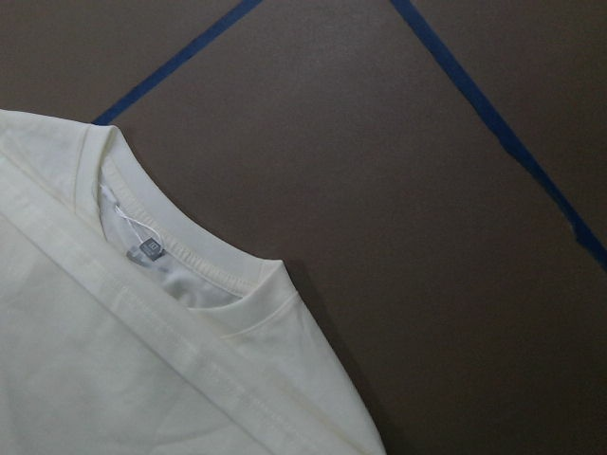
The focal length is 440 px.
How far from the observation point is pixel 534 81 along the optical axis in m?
0.263

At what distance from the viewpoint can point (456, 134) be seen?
0.271 metres

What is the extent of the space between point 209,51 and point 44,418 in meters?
0.294

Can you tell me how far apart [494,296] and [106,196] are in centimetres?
27.2

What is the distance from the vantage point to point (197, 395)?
0.290 m

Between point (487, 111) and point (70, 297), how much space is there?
313 mm

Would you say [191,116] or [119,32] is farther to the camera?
[119,32]

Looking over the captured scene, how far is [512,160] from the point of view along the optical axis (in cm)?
26.2

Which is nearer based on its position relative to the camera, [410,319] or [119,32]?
[410,319]

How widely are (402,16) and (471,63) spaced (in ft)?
0.182

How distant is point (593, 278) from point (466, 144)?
0.341ft

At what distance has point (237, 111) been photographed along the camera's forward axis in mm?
309

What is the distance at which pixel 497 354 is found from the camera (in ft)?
0.830

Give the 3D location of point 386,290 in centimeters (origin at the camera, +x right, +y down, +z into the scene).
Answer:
(5.1, 4.0, 27.2)

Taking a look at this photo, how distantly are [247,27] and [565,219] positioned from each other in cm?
24.4

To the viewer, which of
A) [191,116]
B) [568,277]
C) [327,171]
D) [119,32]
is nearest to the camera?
[568,277]

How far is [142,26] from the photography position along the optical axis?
0.337 meters

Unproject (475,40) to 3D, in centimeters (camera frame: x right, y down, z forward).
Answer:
(10.7, -11.7, 27.4)

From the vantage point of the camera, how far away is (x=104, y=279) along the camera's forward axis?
31.6 centimetres

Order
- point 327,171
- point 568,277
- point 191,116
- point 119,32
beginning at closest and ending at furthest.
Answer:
point 568,277 < point 327,171 < point 191,116 < point 119,32

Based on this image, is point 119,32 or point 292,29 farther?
point 119,32

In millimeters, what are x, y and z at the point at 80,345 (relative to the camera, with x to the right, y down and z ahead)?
(-163, 87, 317)

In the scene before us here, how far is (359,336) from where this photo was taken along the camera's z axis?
0.273m
